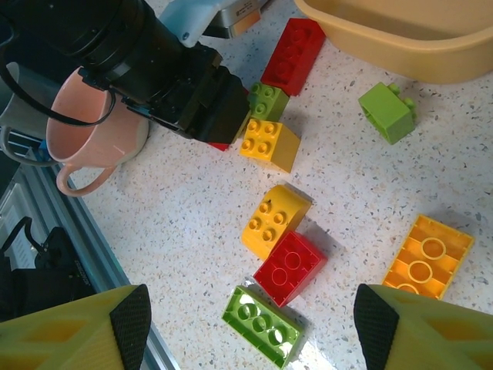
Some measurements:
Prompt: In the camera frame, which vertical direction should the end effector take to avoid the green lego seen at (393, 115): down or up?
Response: Down.

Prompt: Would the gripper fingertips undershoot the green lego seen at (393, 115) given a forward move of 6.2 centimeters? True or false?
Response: True.

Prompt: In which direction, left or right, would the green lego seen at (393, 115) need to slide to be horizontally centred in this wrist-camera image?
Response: Left.

